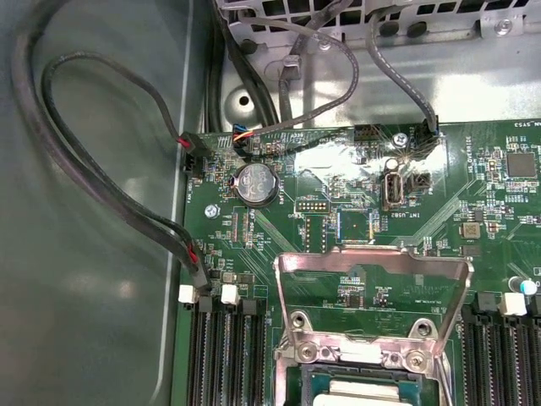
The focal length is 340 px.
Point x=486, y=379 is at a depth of 13.1 cm.
